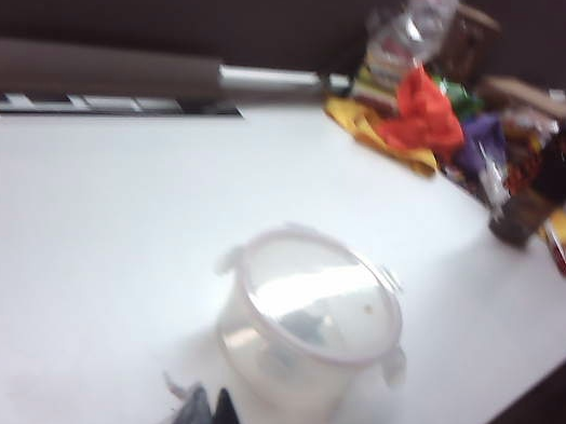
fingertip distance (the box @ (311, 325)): 33 centimetres
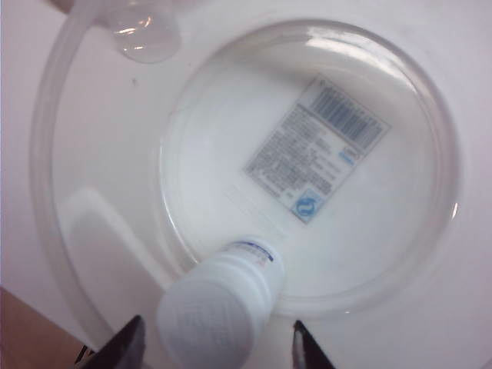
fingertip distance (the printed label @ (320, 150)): 10 centimetres
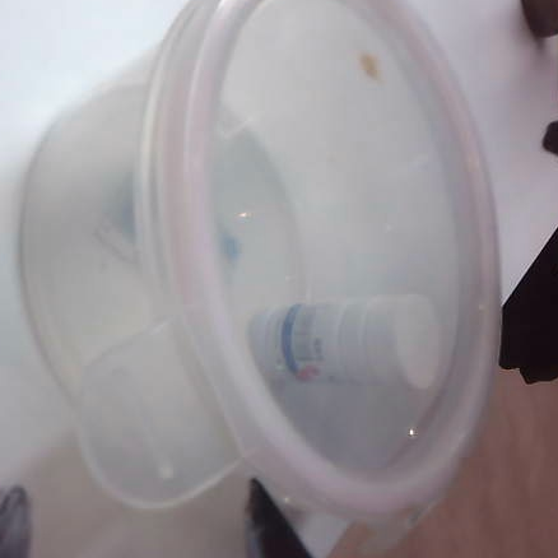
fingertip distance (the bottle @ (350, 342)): 12 centimetres
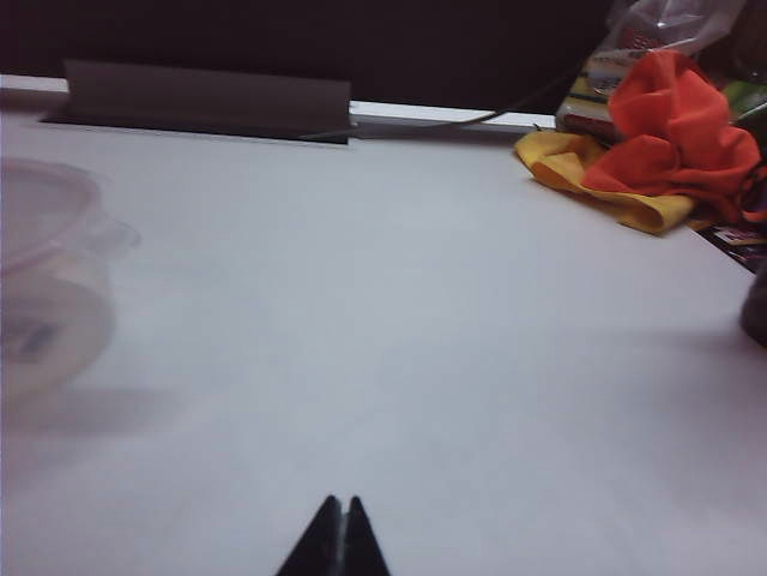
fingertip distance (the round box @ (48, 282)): 37 centimetres
